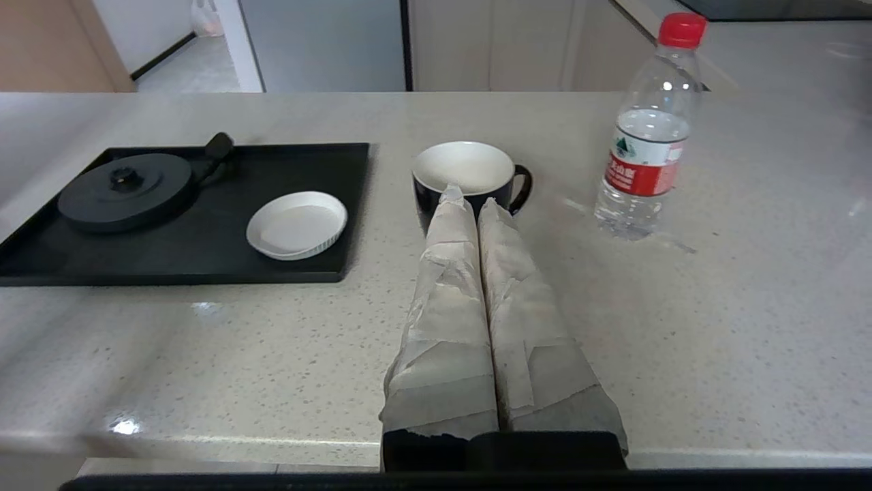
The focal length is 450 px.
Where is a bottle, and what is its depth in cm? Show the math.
Position in the image: (661, 99)
Opposite edges: (618, 112), (687, 134)
Size in the image = √((687 - 618)² + (134 - 112)²) = 72 px
Physical size ≈ 5.7 cm
Depth = focal length × physical size / size in the image = 450 × 5.7 / 72 = 35.6 cm
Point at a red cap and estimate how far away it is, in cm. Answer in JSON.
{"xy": [682, 28], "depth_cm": 32.2}
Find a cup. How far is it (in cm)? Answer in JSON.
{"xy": [471, 164], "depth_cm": 41.7}
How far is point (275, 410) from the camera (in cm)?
32.6
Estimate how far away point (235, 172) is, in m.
0.547
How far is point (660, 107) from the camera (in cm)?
35.8
